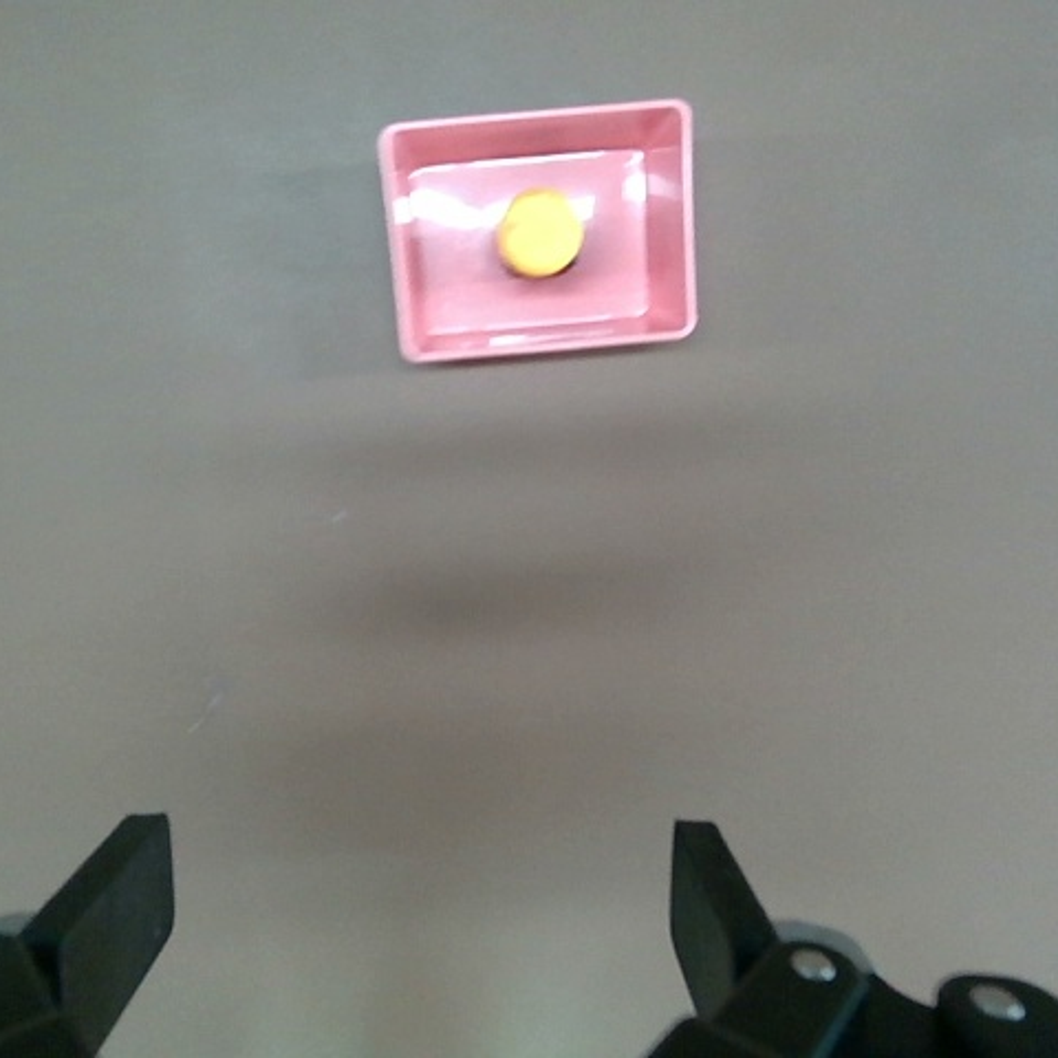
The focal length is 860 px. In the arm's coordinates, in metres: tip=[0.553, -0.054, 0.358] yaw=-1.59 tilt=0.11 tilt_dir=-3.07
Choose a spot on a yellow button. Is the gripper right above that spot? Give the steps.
Yellow button: pixel (541, 230)
Going straight down, the gripper lands at: (455, 498)
Gap right in the picture ≈ 0.043 m
Gap up in the picture ≈ 0.142 m
Picture right, in the arm's axes = (cos(yaw), sin(yaw)) = (cos(-1.59), sin(-1.59)) = (-0.019, -1.000)
Picture up, in the arm's axes = (-sin(yaw), cos(yaw)) = (1.000, -0.019)
Move = gap right · picture right + gap up · picture up = 0.043 · (-0.019, -1.000) + 0.142 · (1.000, -0.019) = (0.141, -0.046) m
New position = tip + move = (0.553, -0.054) + (0.141, -0.046) = (0.694, -0.100) m
Length of the move = √(0.141² + (-0.046)²) = 0.148 m
Lined up (within 0.02 m)? 0.148 ≥ 0.02, so no
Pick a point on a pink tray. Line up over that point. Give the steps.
Pink tray: pixel (620, 159)
Going straight down, the gripper lands at: (455, 498)
Gap right in the picture ≈ 0.092 m
Gap up in the picture ≈ 0.187 m
Picture right, in the arm's axes = (cos(yaw), sin(yaw)) = (cos(-1.59), sin(-1.59)) = (-0.019, -1.000)
Picture up, in the arm's axes = (-sin(yaw), cos(yaw)) = (1.000, -0.019)
Move = gap right · picture right + gap up · picture up = 0.092 · (-0.019, -1.000) + 0.187 · (1.000, -0.019) = (0.185, -0.096) m
New position = tip + move = (0.553, -0.054) + (0.185, -0.096) = (0.738, -0.150) m
Length of the move = √(0.185² + (-0.096)²) = 0.208 m
Already lined up (within 0.02 m)? 0.208 ≥ 0.02, so no
